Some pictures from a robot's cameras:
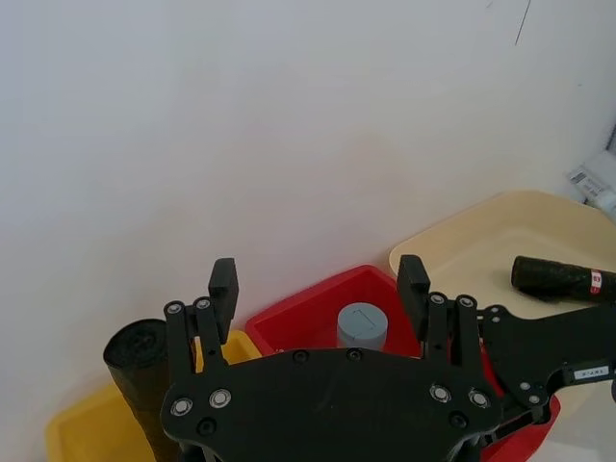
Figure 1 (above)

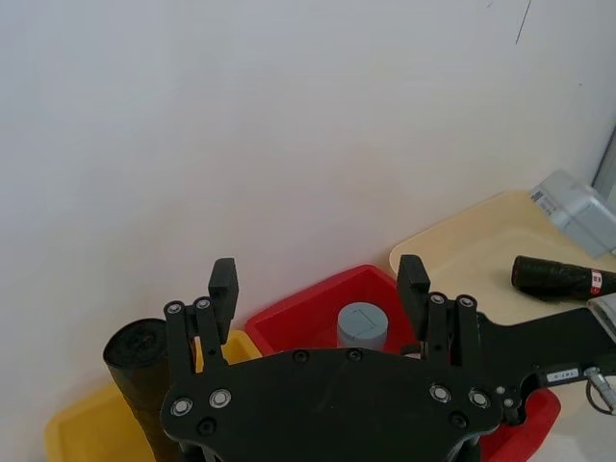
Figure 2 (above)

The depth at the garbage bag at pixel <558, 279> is 47 centimeters.
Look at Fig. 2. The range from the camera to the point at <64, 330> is 31 centimeters.
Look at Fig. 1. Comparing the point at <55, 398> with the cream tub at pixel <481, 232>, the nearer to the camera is the point at <55, 398>.
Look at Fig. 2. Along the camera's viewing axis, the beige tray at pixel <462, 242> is 56 centimeters out.
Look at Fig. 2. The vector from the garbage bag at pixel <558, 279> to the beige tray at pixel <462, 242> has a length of 13 centimeters.
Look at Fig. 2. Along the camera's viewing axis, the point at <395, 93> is 39 centimeters out.
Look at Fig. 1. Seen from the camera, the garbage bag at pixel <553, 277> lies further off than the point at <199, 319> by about 33 centimeters.
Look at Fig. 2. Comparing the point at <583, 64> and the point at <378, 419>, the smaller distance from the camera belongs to the point at <378, 419>.
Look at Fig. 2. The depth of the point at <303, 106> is 34 centimeters.
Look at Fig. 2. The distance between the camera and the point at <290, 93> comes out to 33 centimeters.
